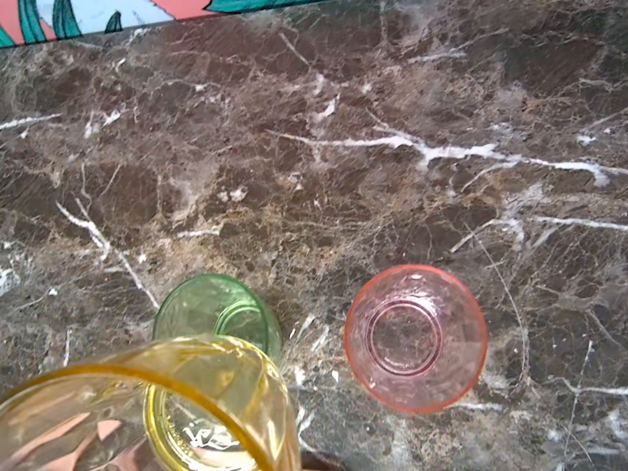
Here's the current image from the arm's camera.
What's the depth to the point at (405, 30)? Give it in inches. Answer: about 15.4 inches
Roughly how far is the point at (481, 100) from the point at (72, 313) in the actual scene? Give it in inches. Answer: about 16.4 inches
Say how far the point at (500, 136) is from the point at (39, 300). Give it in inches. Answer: about 17.8 inches
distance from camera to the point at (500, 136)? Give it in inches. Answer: about 14.1 inches
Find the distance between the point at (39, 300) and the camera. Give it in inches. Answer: about 15.3 inches
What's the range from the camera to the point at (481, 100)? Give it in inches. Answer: about 14.4 inches
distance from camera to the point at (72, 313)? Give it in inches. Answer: about 14.9 inches
